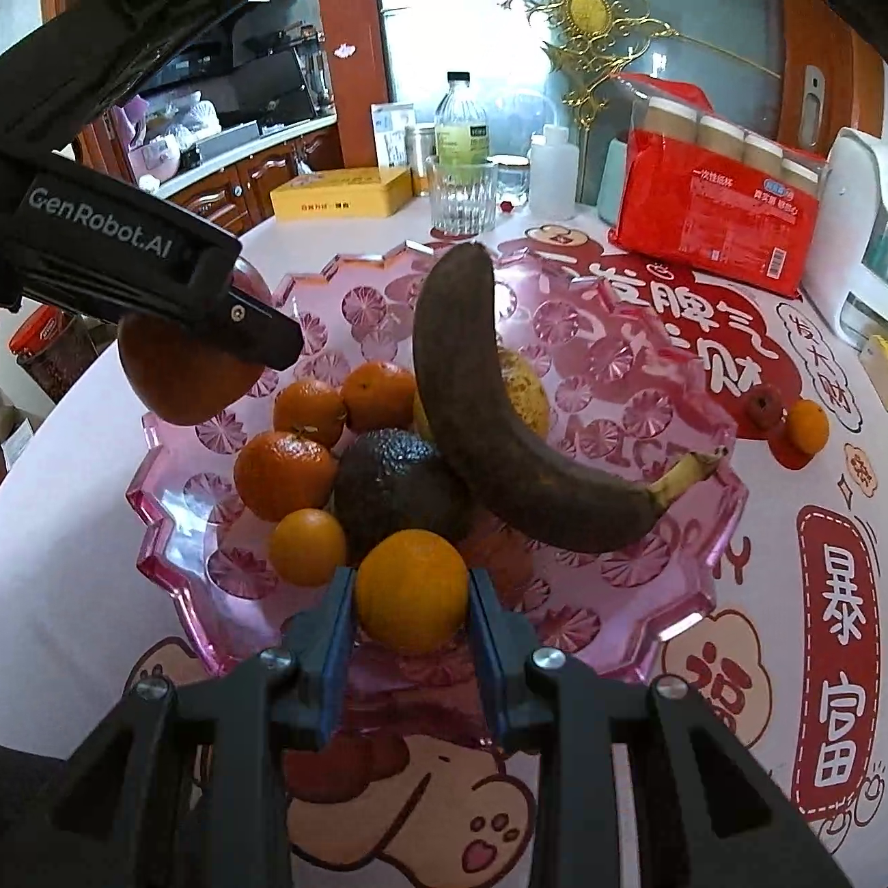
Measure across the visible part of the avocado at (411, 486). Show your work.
Actual size ≈ 5.5 cm
Opposite edges: (328, 505), (456, 477)
Size in the image = √((456 − 328)² + (505 − 477)²) = 131 px
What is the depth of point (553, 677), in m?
0.07
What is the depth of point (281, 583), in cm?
15.7
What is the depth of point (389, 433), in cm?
18.4
